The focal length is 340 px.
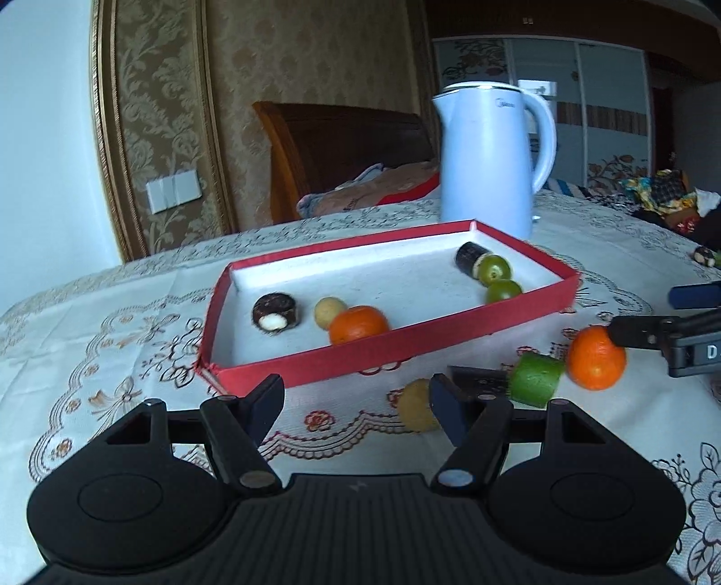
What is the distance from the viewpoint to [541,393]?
6.58 inches

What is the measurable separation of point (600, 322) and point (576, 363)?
0.102 meters

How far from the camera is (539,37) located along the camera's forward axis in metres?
2.229

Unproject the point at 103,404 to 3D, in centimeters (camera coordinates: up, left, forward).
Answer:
(-8.5, 20.6, 20.7)

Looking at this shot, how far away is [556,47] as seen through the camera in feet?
7.232

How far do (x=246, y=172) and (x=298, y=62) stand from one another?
2.079 ft

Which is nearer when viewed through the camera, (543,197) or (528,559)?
(528,559)

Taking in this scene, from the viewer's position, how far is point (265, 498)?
53 mm

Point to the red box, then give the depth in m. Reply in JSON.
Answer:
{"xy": [383, 349], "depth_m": 0.226}

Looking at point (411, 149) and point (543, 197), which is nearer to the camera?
point (543, 197)

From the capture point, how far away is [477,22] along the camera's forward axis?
2.453 m

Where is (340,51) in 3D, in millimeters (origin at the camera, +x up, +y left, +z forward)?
(1356, 90, 1483)

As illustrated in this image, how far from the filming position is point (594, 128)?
7.860 ft

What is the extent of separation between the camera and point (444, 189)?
47.5cm

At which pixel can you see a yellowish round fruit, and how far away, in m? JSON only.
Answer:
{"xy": [415, 405], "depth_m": 0.171}

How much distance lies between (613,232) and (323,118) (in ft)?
4.216

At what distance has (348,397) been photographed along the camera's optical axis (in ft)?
0.698

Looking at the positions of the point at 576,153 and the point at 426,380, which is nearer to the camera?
the point at 426,380

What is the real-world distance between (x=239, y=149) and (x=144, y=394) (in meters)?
1.098
